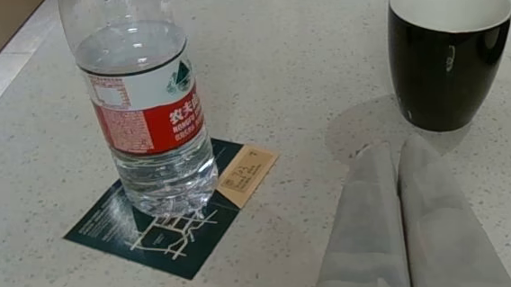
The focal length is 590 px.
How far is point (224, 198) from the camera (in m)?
0.410
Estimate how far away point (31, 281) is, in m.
0.359
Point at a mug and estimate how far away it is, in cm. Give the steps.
Pixel: (451, 13)
Edges: (388, 52), (501, 56)
Span in the image = √((501 - 388)² + (56 - 52)²) = 113 px
Physical span ≈ 8.1 cm
Distance from the camera = focal length · physical span / span in the image = 590 · 8.1 / 113 = 42.3 cm
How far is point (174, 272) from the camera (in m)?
0.364
